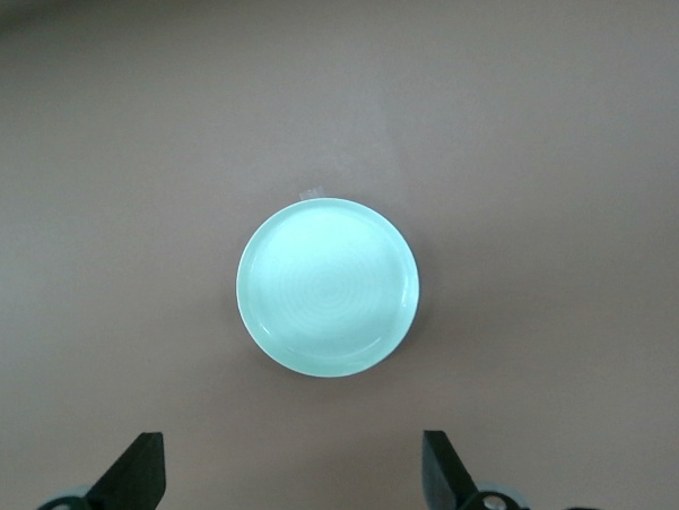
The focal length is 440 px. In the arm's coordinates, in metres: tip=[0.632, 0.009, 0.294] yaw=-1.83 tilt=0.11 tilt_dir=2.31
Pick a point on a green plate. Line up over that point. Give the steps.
Green plate: pixel (329, 288)
Going straight down, the gripper lands at: (327, 286)
Offset right in the image ≈ 0.002 m
Offset up in the image ≈ -0.003 m
Image right, in the arm's axes = (cos(yaw), sin(yaw)) = (cos(-1.83), sin(-1.83)) = (-0.256, -0.967)
Image up, in the arm's axes = (-sin(yaw), cos(yaw)) = (0.967, -0.256)
Move = offset right × image right + offset up × image up = 0.002 × (-0.256, -0.967) + (-0.003) × (0.967, -0.256) = (-0.003, -0.001) m
Target = tip + move = (0.632, 0.009) + (-0.003, -0.001) = (0.629, 0.008) m
Length of the move = √((-0.003)² + (-0.001)²) = 0.003 m
Lined up before the move (within 0.02 m)? 0.003 < 0.02, so yes
